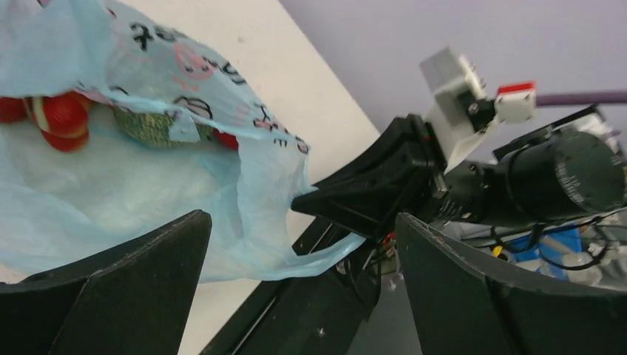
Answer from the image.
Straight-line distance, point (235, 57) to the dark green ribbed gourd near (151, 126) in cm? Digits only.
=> 27.2
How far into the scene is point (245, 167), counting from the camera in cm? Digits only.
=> 34.2
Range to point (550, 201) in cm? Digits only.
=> 21.5
